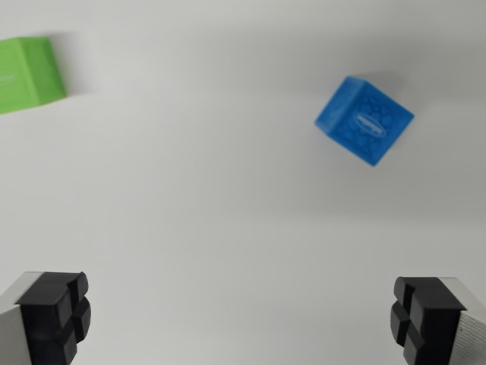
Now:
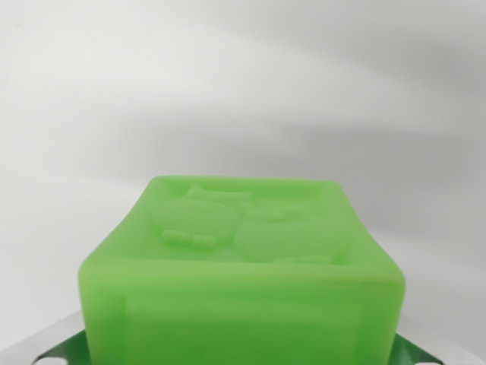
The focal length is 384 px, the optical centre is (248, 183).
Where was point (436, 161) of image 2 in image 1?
[127, 38]
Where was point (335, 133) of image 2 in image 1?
[64, 34]
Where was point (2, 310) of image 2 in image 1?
out of view
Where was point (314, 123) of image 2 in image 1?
[50, 31]
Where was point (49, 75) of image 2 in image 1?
out of view
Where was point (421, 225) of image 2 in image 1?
[136, 80]
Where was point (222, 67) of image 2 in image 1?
out of view
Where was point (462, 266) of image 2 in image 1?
[171, 100]
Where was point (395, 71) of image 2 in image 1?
out of view
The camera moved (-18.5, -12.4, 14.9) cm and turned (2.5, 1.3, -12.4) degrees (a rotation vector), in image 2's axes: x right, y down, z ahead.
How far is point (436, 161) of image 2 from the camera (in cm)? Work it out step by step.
Match in image 1: (127, 38)
Lens distortion: small
With the camera's turn undone = (127, 38) rotated by (-2.5, -1.3, 12.4) degrees = (151, 33)
Shift in x = 151 - 436 = -285 px
Pixels from centre = 151 - 248 = -97 px
Depth = (focal length * move right - pixels from centre * move ahead) / shift = (384 * (-18.5) - (-97) * 14.9) / (-285) = (-7104 - (-1445.3)) / (-285) = -5658.7 / (-285) = 19.9 cm
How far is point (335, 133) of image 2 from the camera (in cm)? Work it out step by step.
Match in image 1: (64, 34)
Lens distortion: small
With the camera's turn undone = (64, 34) rotated by (-2.5, -1.3, 12.4) degrees = (91, 15)
Shift in x = 91 - 335 = -244 px
Pixels from centre = 91 - 248 = -157 px
Depth = (focal length * move right - pixels from centre * move ahead) / shift = (384 * (-18.5) - (-157) * 14.9) / (-244) = (-7104 - (-2339.3)) / (-244) = -4764.7 / (-244) = 19.5 cm
